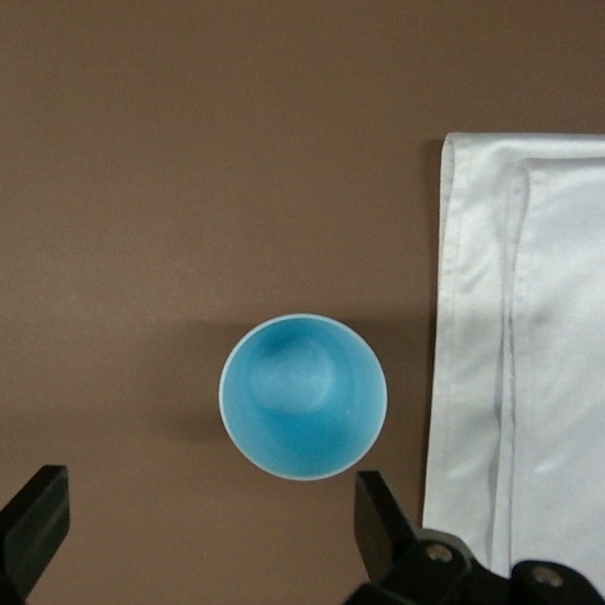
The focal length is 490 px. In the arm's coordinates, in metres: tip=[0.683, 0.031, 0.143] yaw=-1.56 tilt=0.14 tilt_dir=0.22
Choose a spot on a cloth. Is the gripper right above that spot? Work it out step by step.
Cloth: at (535, 459)
Going straight down, the gripper lands at: (234, 418)
Offset right in the picture: about 0.185 m
Offset up in the picture: about -0.029 m
Picture right, in the arm's axes = (cos(yaw), sin(yaw)) = (cos(-1.56), sin(-1.56)) = (0.011, -1.000)
Picture up, in the arm's axes = (-sin(yaw), cos(yaw)) = (1.000, 0.011)
Move = offset right * picture right + offset up * picture up = 0.185 * (0.011, -1.000) + (-0.029) * (1.000, 0.011) = (-0.027, -0.185) m
Target = tip + move = (0.683, 0.031) + (-0.027, -0.185) = (0.656, -0.154) m
Length of the move = sqrt((-0.027)^2 + (-0.185)^2) = 0.187 m
Lined up (within 0.02 m)? 0.187 >= 0.02, so no
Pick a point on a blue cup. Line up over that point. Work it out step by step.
Blue cup: at (303, 381)
Going straight down, the gripper lands at: (234, 418)
Offset right in the picture: about 0.043 m
Offset up in the picture: about 0.023 m
Picture right, in the arm's axes = (cos(yaw), sin(yaw)) = (cos(-1.56), sin(-1.56)) = (0.011, -1.000)
Picture up, in the arm's axes = (-sin(yaw), cos(yaw)) = (1.000, 0.011)
Move = offset right * picture right + offset up * picture up = 0.043 * (0.011, -1.000) + 0.023 * (1.000, 0.011) = (0.023, -0.043) m
Target = tip + move = (0.683, 0.031) + (0.023, -0.043) = (0.706, -0.012) m
Length of the move = sqrt(0.023^2 + (-0.043)^2) = 0.049 m
Lined up before the move (within 0.02 m)? 0.049 >= 0.02, so no
